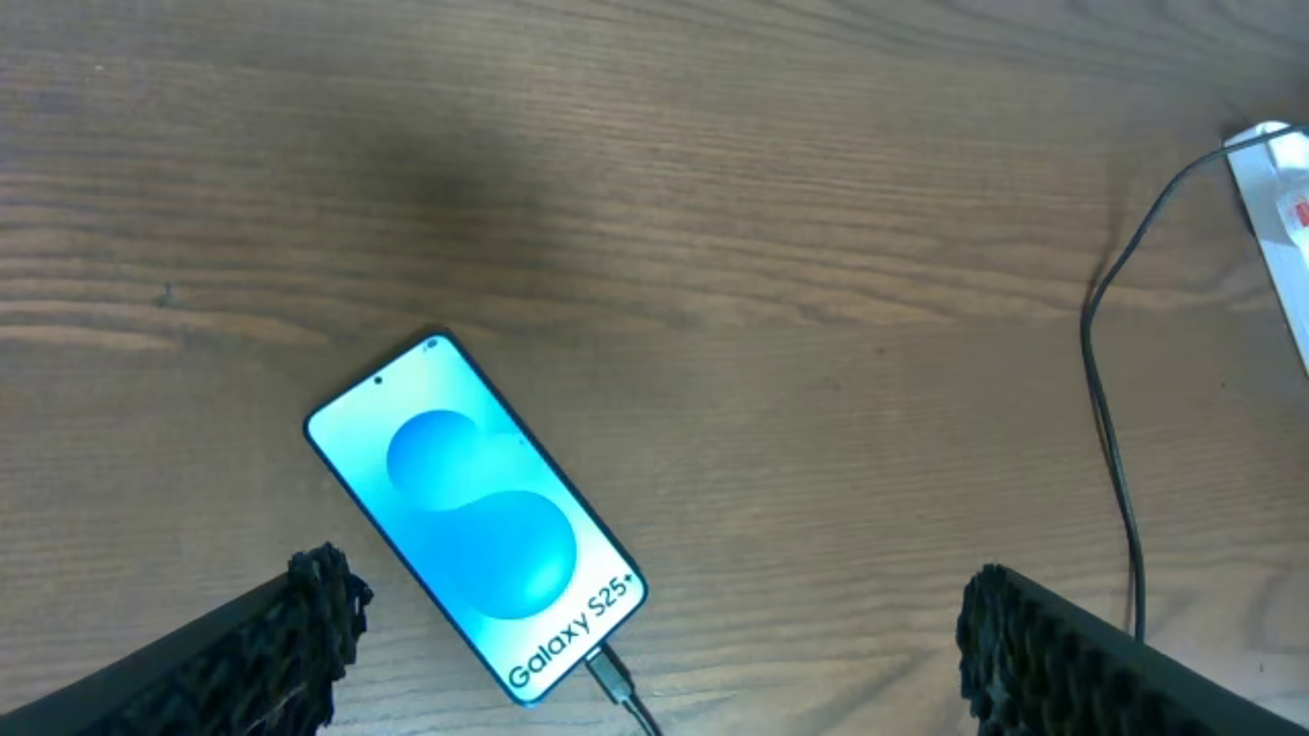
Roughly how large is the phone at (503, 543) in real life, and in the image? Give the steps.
Physical span ≈ 15.4 cm
Endpoints: (370, 375), (588, 650)
Span in the image = sqrt((588 - 370)^2 + (650 - 375)^2) = 351 px
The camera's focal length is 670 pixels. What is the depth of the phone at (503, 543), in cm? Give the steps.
Distance from the camera = focal length * physical span / span in the image = 670 * 15.4 / 351 = 29.4 cm
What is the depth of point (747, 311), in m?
0.36
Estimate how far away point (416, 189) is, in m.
0.33
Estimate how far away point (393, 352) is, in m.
0.31
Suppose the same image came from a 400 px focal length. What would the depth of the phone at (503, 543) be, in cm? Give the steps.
Distance from the camera = focal length * physical span / span in the image = 400 * 15.4 / 351 = 17.5 cm
